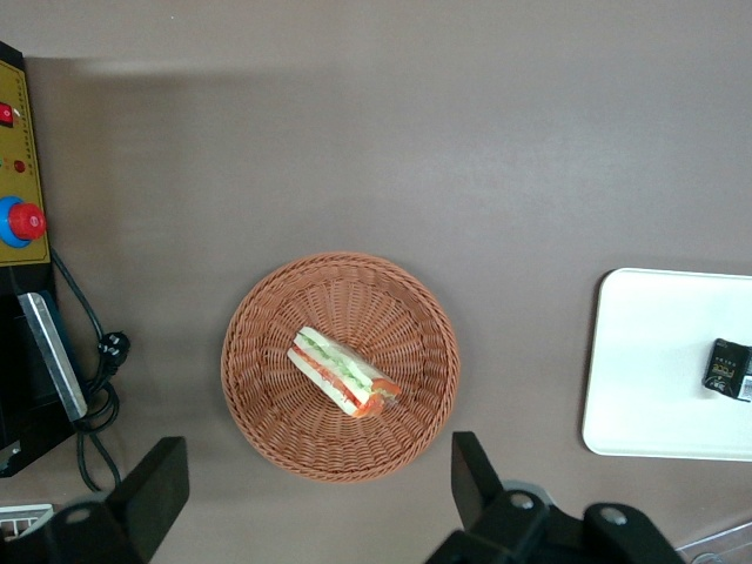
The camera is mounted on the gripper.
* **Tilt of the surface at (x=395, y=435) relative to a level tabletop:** 49 degrees
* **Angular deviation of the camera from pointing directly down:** 6 degrees
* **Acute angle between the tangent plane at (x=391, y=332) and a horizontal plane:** 1 degree
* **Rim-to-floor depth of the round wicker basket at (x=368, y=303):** 0.042 m
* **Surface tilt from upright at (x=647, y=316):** 90 degrees
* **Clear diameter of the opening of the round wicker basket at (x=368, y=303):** 0.274 m
